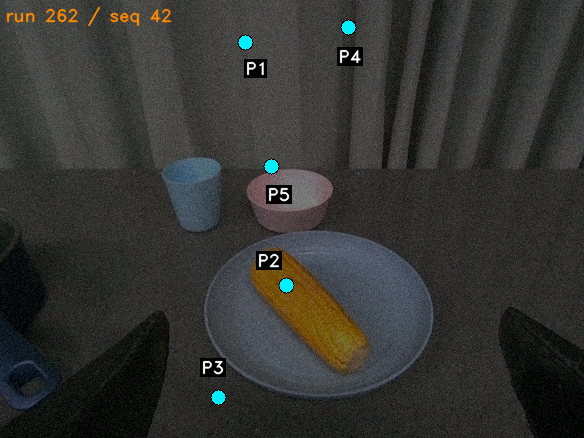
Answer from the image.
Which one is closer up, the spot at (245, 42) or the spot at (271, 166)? spot at (245, 42)
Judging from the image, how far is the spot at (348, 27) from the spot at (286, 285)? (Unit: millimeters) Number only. 433
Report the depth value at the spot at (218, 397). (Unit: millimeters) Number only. 339
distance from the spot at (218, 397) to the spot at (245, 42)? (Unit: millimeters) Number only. 498
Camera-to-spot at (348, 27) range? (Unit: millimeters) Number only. 615
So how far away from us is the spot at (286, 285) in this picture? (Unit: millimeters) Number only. 388
